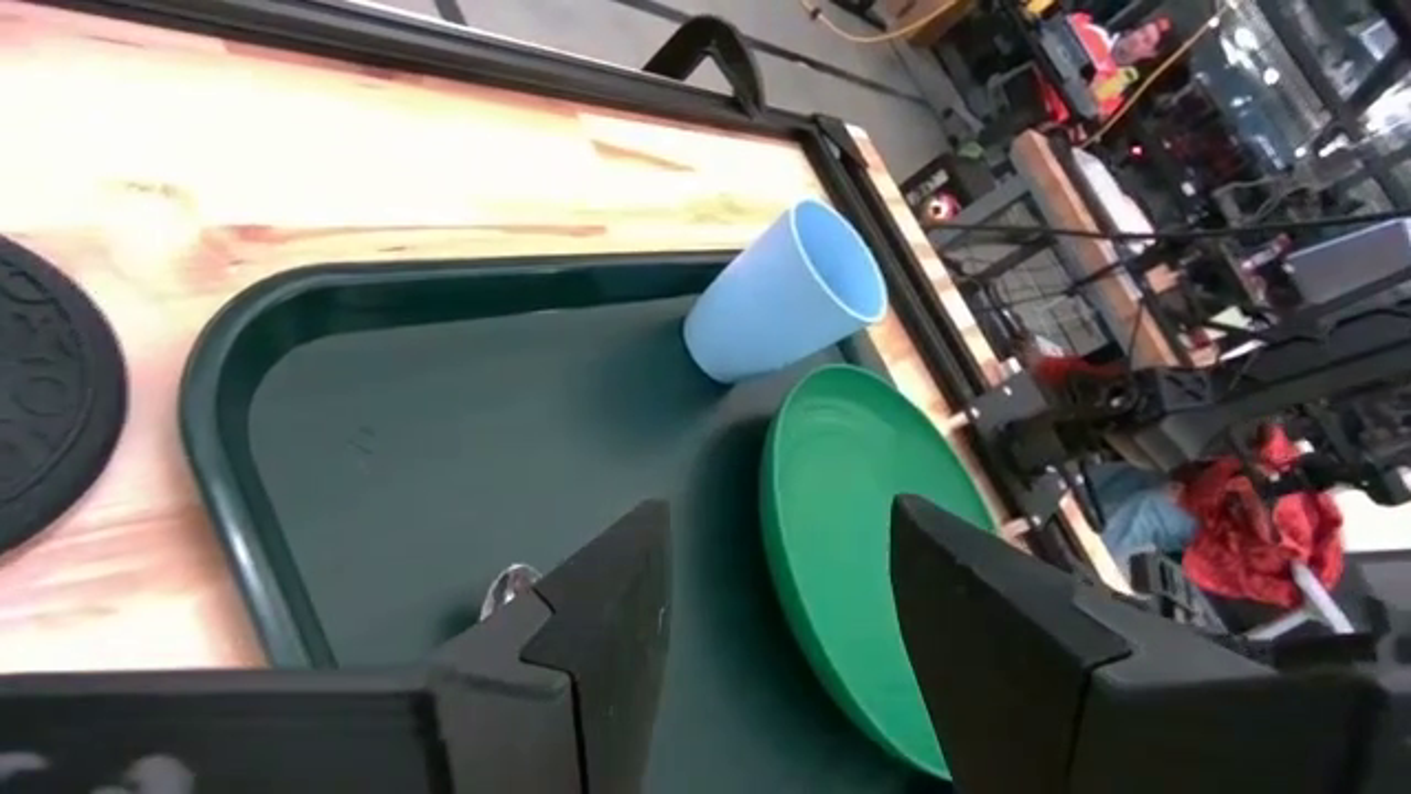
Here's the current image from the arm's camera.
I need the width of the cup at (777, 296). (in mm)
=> approx. 68 mm
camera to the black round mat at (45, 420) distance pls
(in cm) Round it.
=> approx. 20 cm
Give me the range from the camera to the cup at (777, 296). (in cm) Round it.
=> approx. 37 cm
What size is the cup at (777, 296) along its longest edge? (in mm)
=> approx. 119 mm
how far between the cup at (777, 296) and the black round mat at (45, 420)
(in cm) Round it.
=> approx. 29 cm
